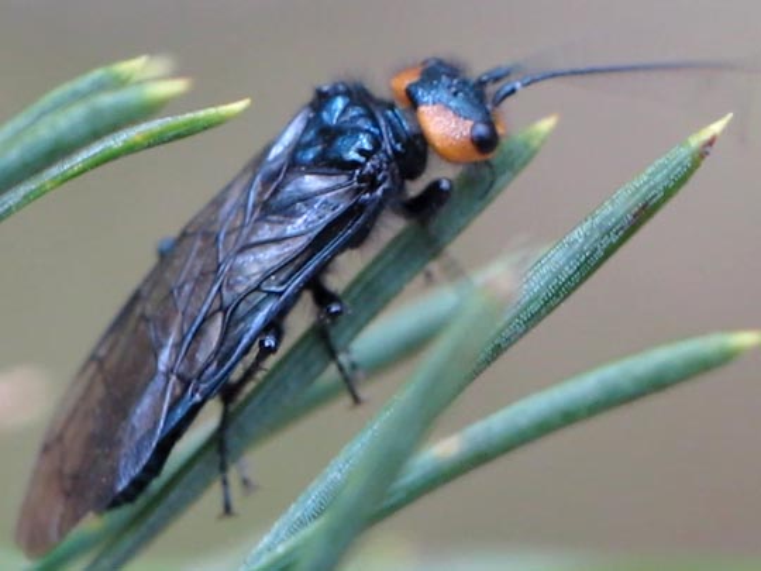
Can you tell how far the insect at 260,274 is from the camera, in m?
It's roughly 0.033 metres from the lens.
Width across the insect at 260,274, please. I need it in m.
roughly 0.004 metres
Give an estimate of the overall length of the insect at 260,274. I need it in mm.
close to 15 millimetres
